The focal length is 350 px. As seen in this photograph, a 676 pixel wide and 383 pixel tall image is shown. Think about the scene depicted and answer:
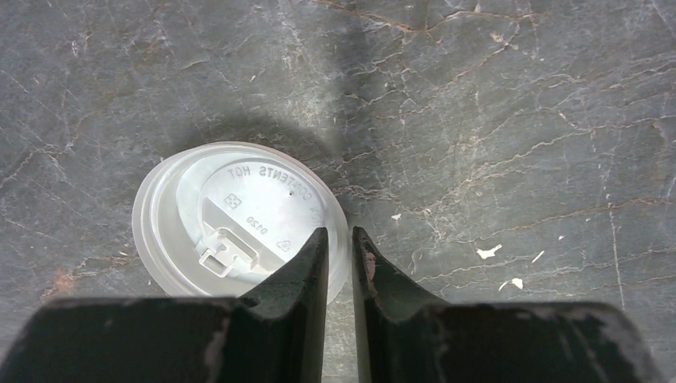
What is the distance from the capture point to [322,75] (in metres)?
0.126

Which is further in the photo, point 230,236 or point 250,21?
point 230,236

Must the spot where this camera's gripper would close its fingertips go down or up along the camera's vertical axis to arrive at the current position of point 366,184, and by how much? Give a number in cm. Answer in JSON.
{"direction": "up", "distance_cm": 2.2}

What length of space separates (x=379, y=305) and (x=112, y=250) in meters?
0.169

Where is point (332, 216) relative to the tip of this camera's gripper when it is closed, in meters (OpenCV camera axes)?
(-0.003, -0.008, 0.003)

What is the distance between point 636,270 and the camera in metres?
0.155

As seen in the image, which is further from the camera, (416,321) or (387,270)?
(387,270)

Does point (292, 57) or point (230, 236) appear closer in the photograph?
point (292, 57)

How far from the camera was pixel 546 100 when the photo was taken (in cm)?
12.3

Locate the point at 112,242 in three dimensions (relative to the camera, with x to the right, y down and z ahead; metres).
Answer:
(-0.120, 0.026, 0.177)

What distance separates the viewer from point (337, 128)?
0.443 ft

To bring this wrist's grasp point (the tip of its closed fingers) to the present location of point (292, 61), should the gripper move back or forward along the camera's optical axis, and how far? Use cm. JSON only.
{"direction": "back", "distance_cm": 2.5}

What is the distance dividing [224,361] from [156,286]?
18.7 centimetres

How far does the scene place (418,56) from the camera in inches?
4.70

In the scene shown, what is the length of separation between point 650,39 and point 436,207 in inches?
3.54

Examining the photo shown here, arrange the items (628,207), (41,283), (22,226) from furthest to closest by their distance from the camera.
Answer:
1. (41,283)
2. (22,226)
3. (628,207)

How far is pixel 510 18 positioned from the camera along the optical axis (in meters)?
0.111

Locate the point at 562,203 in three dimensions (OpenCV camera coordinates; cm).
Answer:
(9.1, 0.5, 14.2)

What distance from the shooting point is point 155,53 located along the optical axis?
127mm

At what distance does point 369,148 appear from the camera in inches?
5.44

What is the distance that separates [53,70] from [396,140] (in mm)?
138

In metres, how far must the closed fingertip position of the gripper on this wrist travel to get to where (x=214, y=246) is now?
0.061

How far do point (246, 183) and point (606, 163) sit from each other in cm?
14.3

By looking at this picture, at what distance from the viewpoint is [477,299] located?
0.566ft

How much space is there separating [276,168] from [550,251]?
0.127 meters

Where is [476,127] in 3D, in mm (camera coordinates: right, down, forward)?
(50, -25, 130)

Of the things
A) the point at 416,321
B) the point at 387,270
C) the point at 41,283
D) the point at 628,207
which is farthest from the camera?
the point at 41,283
